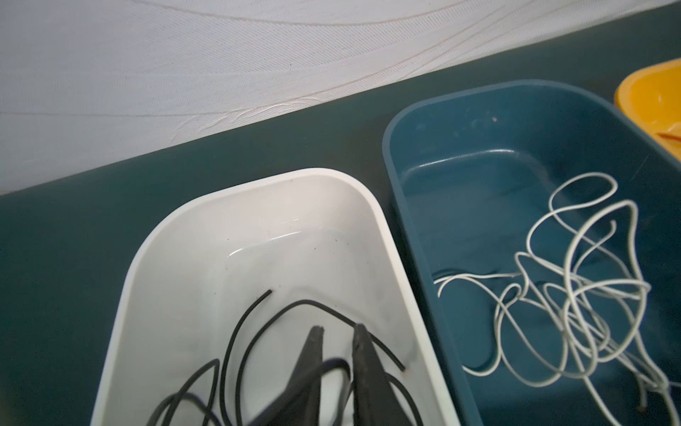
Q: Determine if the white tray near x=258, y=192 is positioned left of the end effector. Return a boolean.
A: True
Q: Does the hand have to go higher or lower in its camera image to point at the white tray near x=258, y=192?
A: Up.
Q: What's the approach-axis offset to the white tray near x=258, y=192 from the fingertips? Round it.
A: 10 cm.
